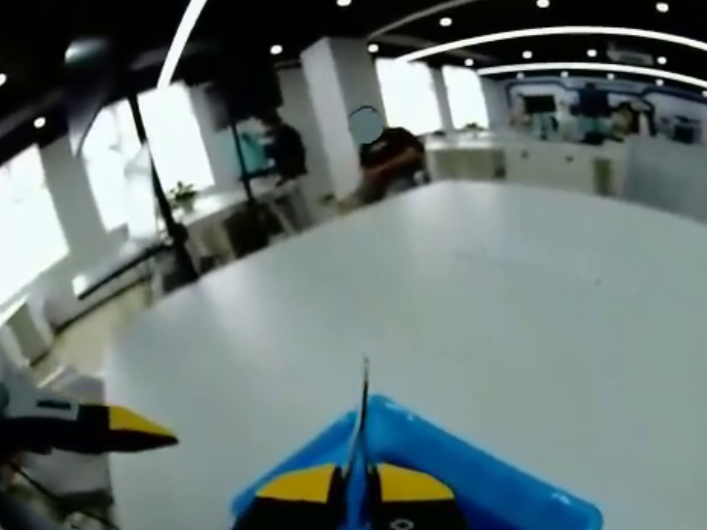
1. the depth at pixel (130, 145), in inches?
From where the picture was taken, pixel (130, 145) is about 118.9 inches away.
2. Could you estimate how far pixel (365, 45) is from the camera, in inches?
The z-distance from the camera to pixel (365, 45) is 132.1 inches.
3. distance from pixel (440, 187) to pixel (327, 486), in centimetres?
Pixel (440, 187) and pixel (327, 486) sit about 109.9 centimetres from each other.
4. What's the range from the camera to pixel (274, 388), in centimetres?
The z-distance from the camera to pixel (274, 388) is 30.4 centimetres.
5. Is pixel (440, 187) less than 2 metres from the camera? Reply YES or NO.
YES.
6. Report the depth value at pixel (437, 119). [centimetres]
Pixel (437, 119) has a depth from the camera of 500.6 centimetres.
